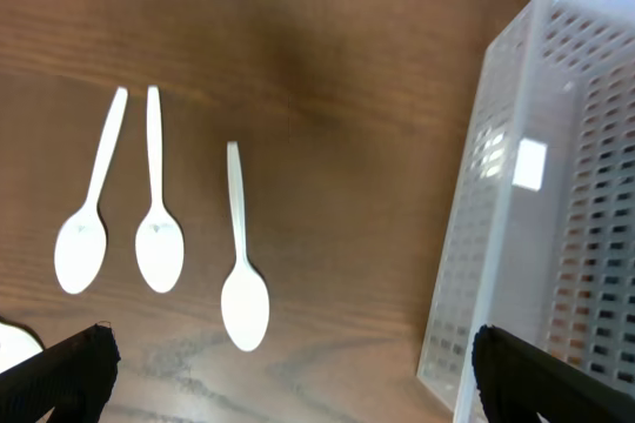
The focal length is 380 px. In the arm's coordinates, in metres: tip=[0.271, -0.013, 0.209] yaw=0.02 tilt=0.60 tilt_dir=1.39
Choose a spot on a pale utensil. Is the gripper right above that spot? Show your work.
Pale utensil: at (9, 344)
Spot straight below the gripper: (254, 289)
Gap right in the picture ≈ -0.183 m
Gap up in the picture ≈ -0.041 m
Picture right, in the arm's axes = (cos(yaw), sin(yaw)) = (cos(0.02), sin(0.02)) = (1.000, 0.020)
Picture up, in the arm's axes = (-sin(yaw), cos(yaw)) = (-0.020, 1.000)
Move = gap right × picture right + gap up × picture up = -0.183 × (1.000, 0.020) + (-0.041) × (-0.020, 1.000) = (-0.182, -0.045) m
New position = tip + move = (0.271, -0.013) + (-0.182, -0.045) = (0.089, -0.058) m
Distance to move = √((-0.182)² + (-0.045)²) = 0.187 m
Lined up (within 0.02 m)? 0.187 ≥ 0.02, so no
